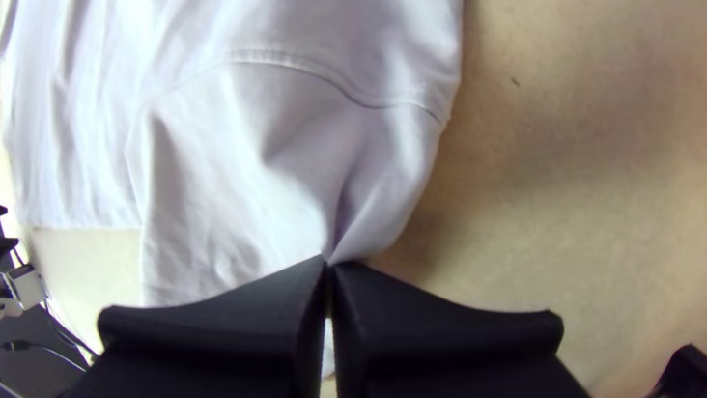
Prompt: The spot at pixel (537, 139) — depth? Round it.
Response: 11 cm.

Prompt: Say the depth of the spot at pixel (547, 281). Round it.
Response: 12 cm.

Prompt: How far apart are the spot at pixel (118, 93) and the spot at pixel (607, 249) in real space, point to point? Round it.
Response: 27 cm.

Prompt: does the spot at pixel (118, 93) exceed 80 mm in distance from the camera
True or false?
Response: True.

